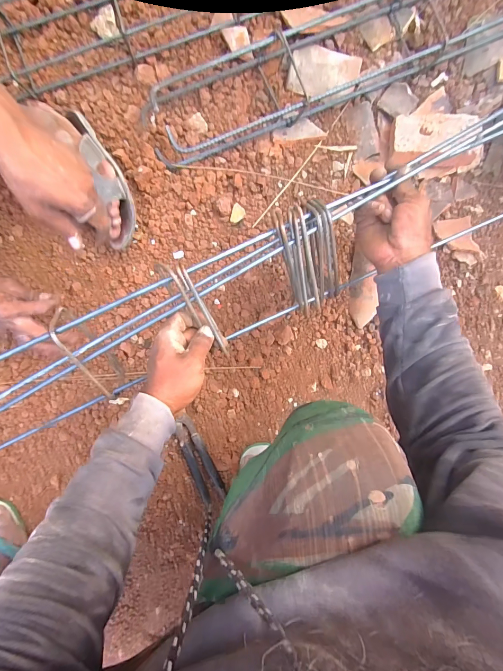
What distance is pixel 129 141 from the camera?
64.0 centimetres

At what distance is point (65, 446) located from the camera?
63.0 cm

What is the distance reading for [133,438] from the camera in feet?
1.142

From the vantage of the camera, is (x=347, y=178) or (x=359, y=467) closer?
(x=359, y=467)

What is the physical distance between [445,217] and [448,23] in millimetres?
390

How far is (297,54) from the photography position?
645 millimetres

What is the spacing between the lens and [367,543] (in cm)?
23.1

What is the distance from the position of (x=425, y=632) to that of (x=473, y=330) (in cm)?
63.6

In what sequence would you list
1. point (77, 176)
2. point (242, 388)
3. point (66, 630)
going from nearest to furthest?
1. point (66, 630)
2. point (77, 176)
3. point (242, 388)

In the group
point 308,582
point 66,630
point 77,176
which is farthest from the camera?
point 77,176

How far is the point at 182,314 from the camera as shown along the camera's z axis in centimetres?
44.2

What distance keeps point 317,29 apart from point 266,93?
13.8cm

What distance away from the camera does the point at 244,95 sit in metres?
0.661

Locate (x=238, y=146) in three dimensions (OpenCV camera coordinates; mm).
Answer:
(-27, -392, 664)

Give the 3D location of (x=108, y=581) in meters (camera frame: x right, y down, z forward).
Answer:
(-0.136, 0.232, 0.304)

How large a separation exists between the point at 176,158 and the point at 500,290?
0.731m

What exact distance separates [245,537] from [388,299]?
0.327 meters

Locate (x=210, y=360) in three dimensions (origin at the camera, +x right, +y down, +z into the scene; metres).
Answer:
(-0.081, 0.050, 0.644)

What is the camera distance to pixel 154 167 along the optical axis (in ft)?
2.114

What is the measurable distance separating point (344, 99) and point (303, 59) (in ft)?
0.371

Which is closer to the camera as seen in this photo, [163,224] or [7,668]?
[7,668]

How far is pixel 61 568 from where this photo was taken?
0.915ft

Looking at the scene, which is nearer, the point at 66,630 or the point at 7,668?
the point at 7,668
